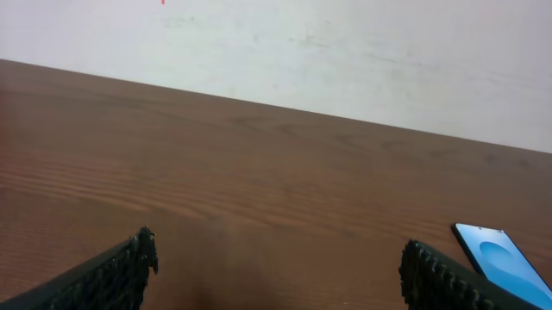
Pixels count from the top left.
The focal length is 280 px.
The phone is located 0.364 m from the end effector's fingertips.
